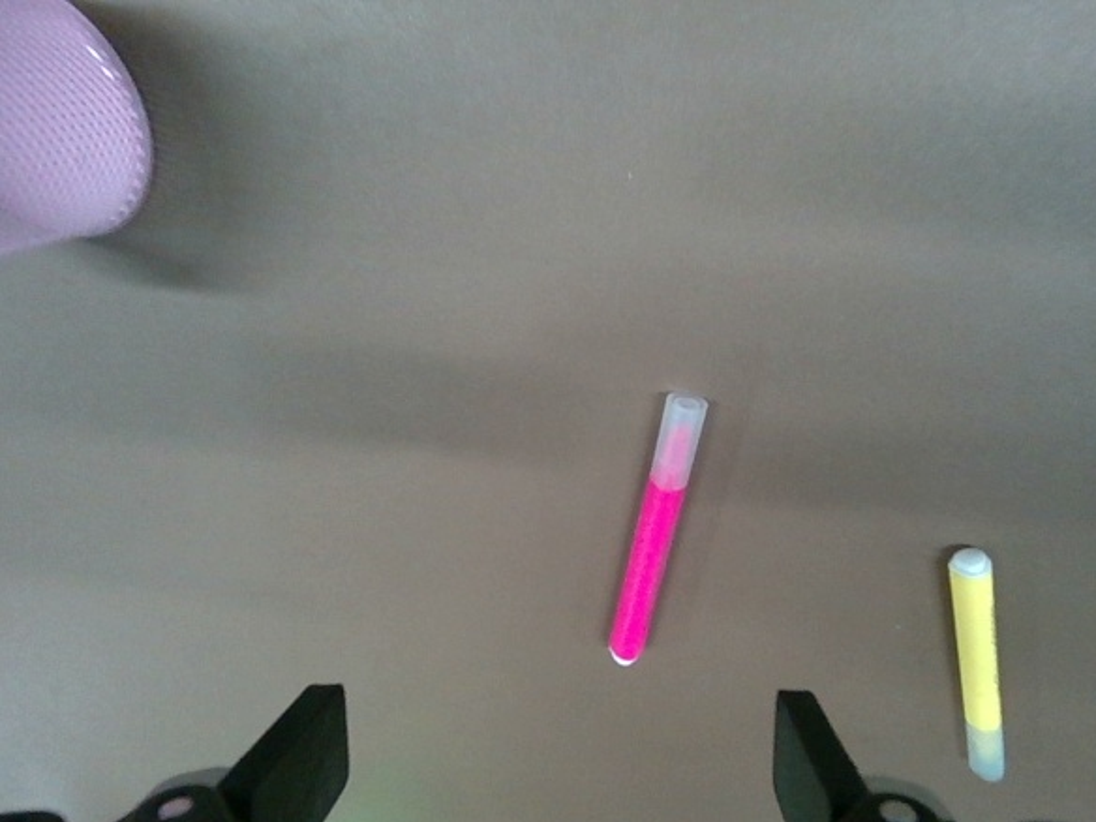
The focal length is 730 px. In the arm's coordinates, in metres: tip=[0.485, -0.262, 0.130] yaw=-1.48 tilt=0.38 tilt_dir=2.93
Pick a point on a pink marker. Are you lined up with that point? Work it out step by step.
Pink marker: at (682, 423)
Going straight down, the gripper lands at: (619, 461)
Offset right in the image ≈ 0.024 m
Offset up in the image ≈ 0.021 m
Image right, in the arm's axes = (cos(yaw), sin(yaw)) = (cos(-1.48), sin(-1.48)) = (0.091, -0.996)
Image up, in the arm's axes = (-sin(yaw), cos(yaw)) = (0.996, 0.091)
Move = offset right · image right + offset up · image up = 0.024 · (0.091, -0.996) + 0.021 · (0.996, 0.091) = (0.023, -0.022) m
Target = tip + move = (0.485, -0.262) + (0.023, -0.022) = (0.508, -0.284) m
Length of the move = √(0.023² + (-0.022)²) = 0.032 m
Lined up (within 0.02 m)? 0.032 ≥ 0.02, so no
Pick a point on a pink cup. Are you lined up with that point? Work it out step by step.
Pink cup: at (77, 158)
Going straight down, the gripper lands at: (619, 461)
Offset right in the image ≈ -0.174 m
Offset up in the image ≈ 0.116 m
Image right, in the arm's axes = (cos(yaw), sin(yaw)) = (cos(-1.48), sin(-1.48)) = (0.091, -0.996)
Image up, in the arm's axes = (-sin(yaw), cos(yaw)) = (0.996, 0.091)
Move = offset right · image right + offset up · image up = -0.174 · (0.091, -0.996) + 0.116 · (0.996, 0.091) = (0.100, 0.184) m
Target = tip + move = (0.485, -0.262) + (0.100, 0.184) = (0.585, -0.078) m
Length of the move = √(0.100² + 0.184²) = 0.209 m
Lined up (within 0.02 m)? 0.209 ≥ 0.02, so no
